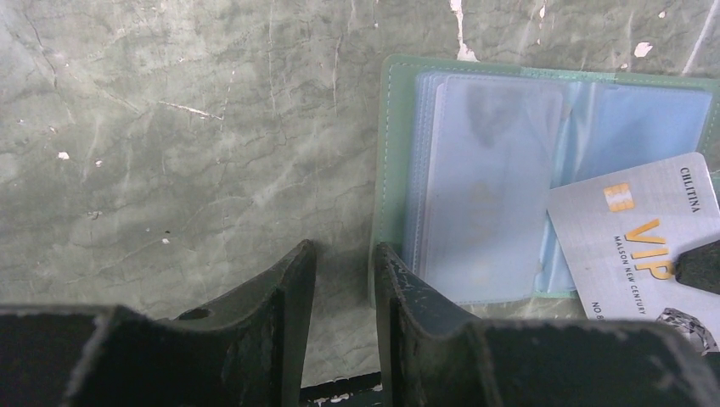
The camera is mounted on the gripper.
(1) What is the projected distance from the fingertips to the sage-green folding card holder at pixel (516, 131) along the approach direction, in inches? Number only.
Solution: 1.3
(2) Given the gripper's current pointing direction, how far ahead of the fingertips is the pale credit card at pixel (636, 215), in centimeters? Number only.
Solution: 1.1
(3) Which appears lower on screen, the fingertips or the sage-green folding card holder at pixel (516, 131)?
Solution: the fingertips
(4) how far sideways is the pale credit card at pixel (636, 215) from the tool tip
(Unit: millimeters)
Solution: right 119
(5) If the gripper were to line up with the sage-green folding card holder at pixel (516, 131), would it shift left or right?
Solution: right
